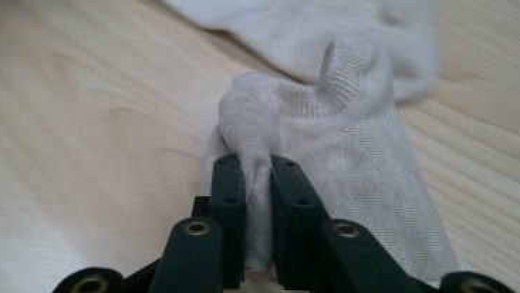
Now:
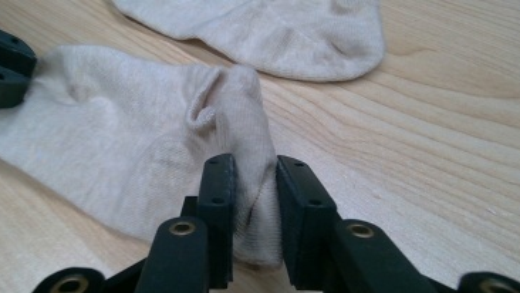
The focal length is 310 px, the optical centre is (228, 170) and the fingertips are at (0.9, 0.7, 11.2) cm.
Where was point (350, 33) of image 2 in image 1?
[399, 49]
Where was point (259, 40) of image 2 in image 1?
[296, 42]
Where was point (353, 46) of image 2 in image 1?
[402, 64]
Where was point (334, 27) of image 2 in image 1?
[382, 40]
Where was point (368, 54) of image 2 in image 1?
[417, 76]
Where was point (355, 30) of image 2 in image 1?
[406, 46]
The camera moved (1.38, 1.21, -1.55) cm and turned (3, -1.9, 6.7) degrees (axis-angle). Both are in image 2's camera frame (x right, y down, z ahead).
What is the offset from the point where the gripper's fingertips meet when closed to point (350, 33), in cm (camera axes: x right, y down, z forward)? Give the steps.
Same point in image 1: (399, 49)
Lens distortion: small
Without the rotation = (399, 49) rotated by (-3, 1.9, -6.7) degrees = (394, 46)
Disparity in x = 394 − 350 = 44 px
Pixels from centre = 394 − 228 = 166 px
Depth = (focal length × move right − pixels from centre × move ahead) ÷ disparity = (310 × 1.38 − 166 × (-1.55)) ÷ 44 = (427.8 − (-257.3)) ÷ 44 = 685.1 ÷ 44 = 15.6 cm
Right of the camera = (x − centre x) × depth ÷ focal length = (350 − 228) × 15.6 ÷ 310 = 6.1 cm
Down from the camera = (y − centre y) × depth ÷ focal length = (33 − 170) × 15.6 ÷ 310 = -6.9 cm
From the fingertips = (right, down, depth) − fingertips = (6.1, -6.9, 15.6) − (0.9, 0.7, 11.2) = (5.2, -7.6, 4.4) cm
Would closing now pinch that exact spot? no
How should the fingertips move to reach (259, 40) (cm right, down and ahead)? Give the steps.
Same point in image 1: (296, 42)
Lens distortion: small
Without the rotation = (296, 42) rotated by (-3, 1.9, -6.7) degrees = (291, 52)
Disparity in x = 291 − 259 = 32 px
Pixels from centre = 291 − 228 = 63 px
Depth = (focal length × move right − pixels from centre × move ahead) ÷ disparity = (310 × 1.38 − 63 × (-1.55)) ÷ 32 = (427.8 − (-97.65)) ÷ 32 = 525.45 ÷ 32 = 16.4 cm
Right of the camera = (x − centre x) × depth ÷ focal length = (259 − 228) × 16.4 ÷ 310 = 1.6 cm
Down from the camera = (y − centre y) × depth ÷ focal length = (40 − 170) × 16.4 ÷ 310 = -6.9 cm
From the fingertips = (right, down, depth) − fingertips = (1.6, -6.9, 16.4) − (0.9, 0.7, 11.2) = (0.7, -7.6, 5.2) cm
Would closing now pinch that exact spot? no
